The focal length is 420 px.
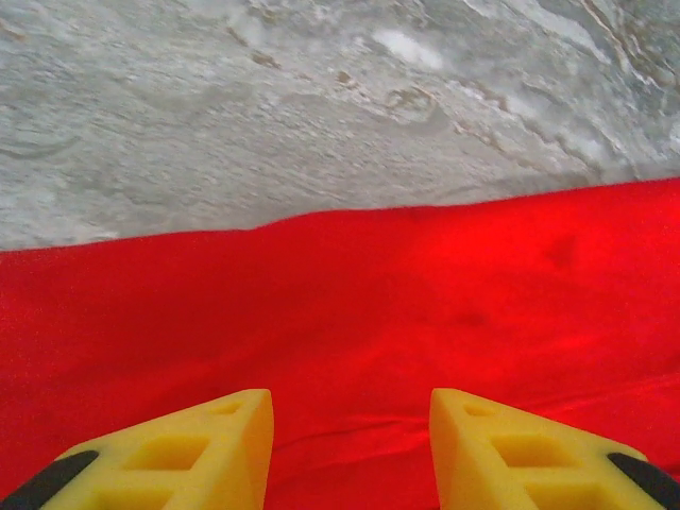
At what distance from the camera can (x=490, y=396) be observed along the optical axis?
164mm

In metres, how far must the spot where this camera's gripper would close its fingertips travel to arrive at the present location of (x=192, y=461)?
0.035

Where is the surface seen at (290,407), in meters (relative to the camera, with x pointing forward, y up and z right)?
(0.154, -0.056, -0.020)

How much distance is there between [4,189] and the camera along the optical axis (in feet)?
0.488

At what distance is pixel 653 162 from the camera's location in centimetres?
19.7

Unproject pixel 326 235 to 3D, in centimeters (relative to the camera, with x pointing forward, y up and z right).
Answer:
(16.2, 0.8, -0.7)

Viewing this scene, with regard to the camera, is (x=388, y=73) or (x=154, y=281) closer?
(x=154, y=281)

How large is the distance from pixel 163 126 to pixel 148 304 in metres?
0.068

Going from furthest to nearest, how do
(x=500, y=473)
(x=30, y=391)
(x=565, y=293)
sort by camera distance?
1. (x=565, y=293)
2. (x=30, y=391)
3. (x=500, y=473)

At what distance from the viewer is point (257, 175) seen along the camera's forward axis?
0.165 metres

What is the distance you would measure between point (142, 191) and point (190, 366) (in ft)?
0.222

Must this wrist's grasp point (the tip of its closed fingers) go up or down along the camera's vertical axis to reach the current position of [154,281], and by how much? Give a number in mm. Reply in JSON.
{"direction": "up", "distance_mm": 26}

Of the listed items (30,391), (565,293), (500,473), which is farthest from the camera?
(565,293)

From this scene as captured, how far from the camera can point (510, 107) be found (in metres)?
0.187

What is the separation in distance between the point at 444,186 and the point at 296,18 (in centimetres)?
9.5

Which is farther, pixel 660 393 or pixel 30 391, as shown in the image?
pixel 660 393

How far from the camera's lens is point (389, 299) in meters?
0.161

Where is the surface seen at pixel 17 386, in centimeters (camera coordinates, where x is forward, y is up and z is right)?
(14.0, -4.4, -11.1)

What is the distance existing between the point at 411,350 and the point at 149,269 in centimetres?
10.3

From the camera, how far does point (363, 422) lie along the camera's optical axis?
0.157 metres

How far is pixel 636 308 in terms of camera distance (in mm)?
179

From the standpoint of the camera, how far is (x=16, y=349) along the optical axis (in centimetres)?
14.1

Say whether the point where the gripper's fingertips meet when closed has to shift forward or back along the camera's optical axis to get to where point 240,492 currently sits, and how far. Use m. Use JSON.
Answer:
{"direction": "back", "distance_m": 0.023}

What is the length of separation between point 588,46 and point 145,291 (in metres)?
0.227

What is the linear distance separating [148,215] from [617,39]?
231mm

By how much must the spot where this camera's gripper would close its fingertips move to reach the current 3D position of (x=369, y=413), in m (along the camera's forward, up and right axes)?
(0.065, -0.025, 0.008)
